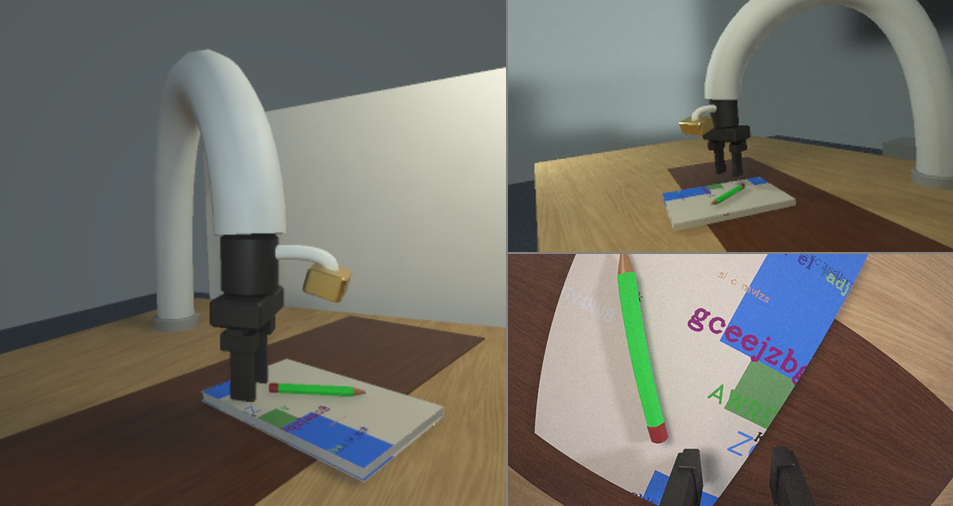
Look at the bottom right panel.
Input: Could you estimate how far the surface at (721, 314) is from the camera? Roughly is fine. Tell me briefly.
Output: Depth: 12 centimeters.
Input: Tell me how far into the scene the book located at (700, 342) sits, measured from the camera. Roughly is fine. Tell me briefly.
Output: It's roughly 12 centimeters from the lens.
Input: Depth of the pencil located at (639, 349) from the viewer? Roughly is fine. Tell me briefly.
Output: It's 11 centimeters away.
Input: distance from camera to the surface at (930, 485)? Roughly is fine. Tell me briefly.
Output: That's 16 centimeters.
Input: Report the depth value at the surface at (886, 394). Roughly is fine. Tell me briefly.
Output: Close to 14 centimeters.
Input: Which is further off, the surface at (874, 477) or the surface at (693, 413)? Tell me briefly.
Output: The surface at (874, 477) is the more distant one.
Input: I need to know: is the surface at (595, 452) nearer the camera than the surface at (879, 280) is?
Output: nope
